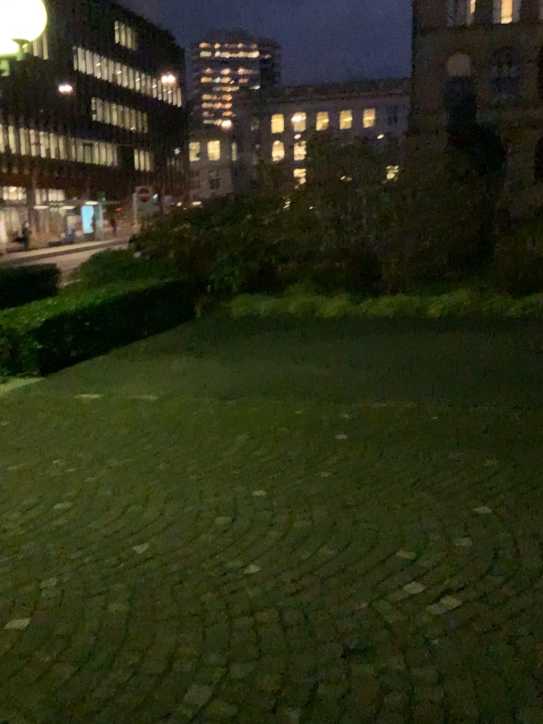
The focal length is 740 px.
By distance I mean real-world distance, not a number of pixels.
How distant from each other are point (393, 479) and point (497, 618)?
1.57 m

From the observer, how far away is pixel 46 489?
4444mm

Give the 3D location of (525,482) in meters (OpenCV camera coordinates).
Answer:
(1.45, 0.69, 4.24)

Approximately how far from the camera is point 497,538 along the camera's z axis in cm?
355

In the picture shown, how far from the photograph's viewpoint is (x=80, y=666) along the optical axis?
8.76ft

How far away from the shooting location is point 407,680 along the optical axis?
2.50 metres

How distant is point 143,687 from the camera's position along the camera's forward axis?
8.31 ft

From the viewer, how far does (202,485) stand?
439cm

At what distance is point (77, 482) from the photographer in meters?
4.54

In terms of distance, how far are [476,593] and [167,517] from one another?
167cm

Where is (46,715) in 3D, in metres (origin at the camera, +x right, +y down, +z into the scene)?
(-0.73, 1.14, 2.41)

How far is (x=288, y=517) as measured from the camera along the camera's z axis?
389 centimetres

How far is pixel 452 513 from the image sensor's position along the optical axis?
387 centimetres

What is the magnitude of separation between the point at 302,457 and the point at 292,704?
245 centimetres

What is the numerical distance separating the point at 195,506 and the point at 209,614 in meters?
1.13

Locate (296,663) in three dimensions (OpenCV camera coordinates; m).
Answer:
(0.09, 1.07, 2.63)
